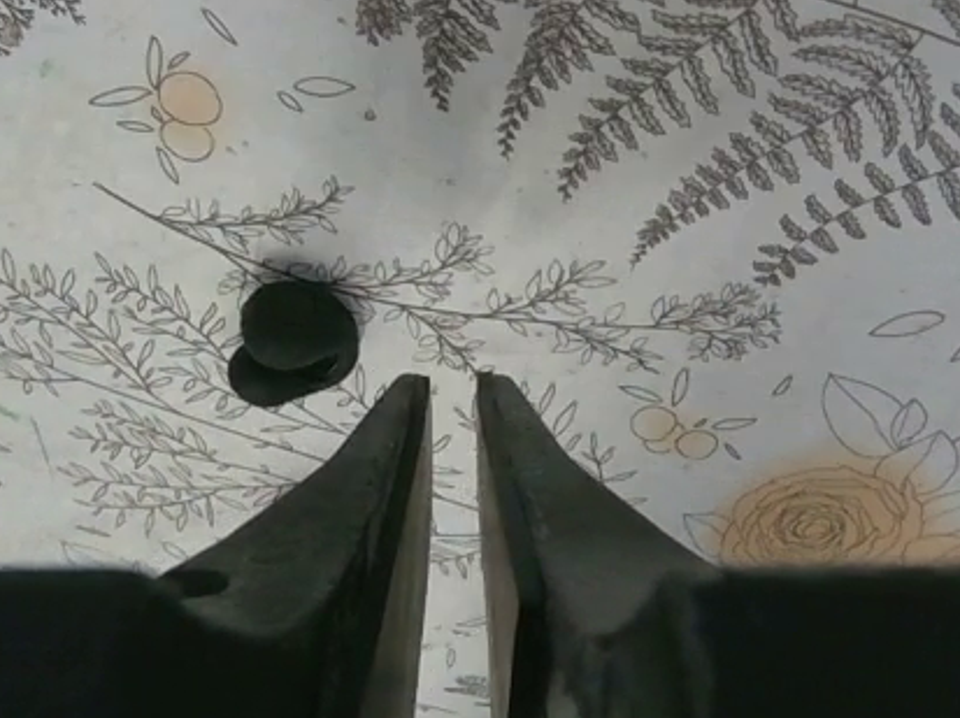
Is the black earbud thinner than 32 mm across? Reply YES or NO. YES
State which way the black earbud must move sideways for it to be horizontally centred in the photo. right
